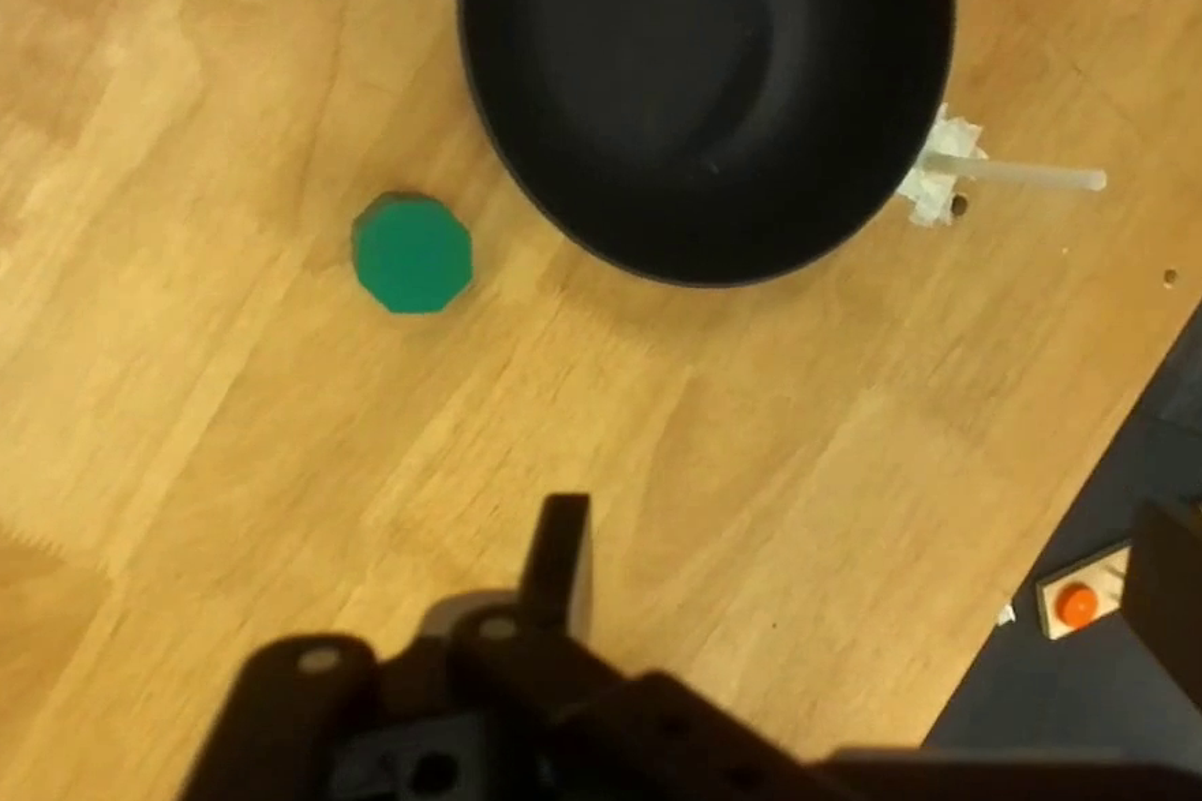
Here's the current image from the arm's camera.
Q: What width must the gripper clear to close on the green block?
A: 3.9 centimetres
B: 8.0 centimetres
A: A
Q: I'd like the distance from the camera to the black bowl.
A: 38.5 centimetres
B: 23.8 centimetres
C: 14.8 centimetres
A: A
Q: Please report the distance between the lens and the green block.
A: 15.9 centimetres
B: 33.1 centimetres
A: B
Q: The green block at (x=412, y=239) and the black bowl at (x=710, y=51): distance?
A: 4.2 centimetres
B: 7.7 centimetres
C: 14.0 centimetres
A: C
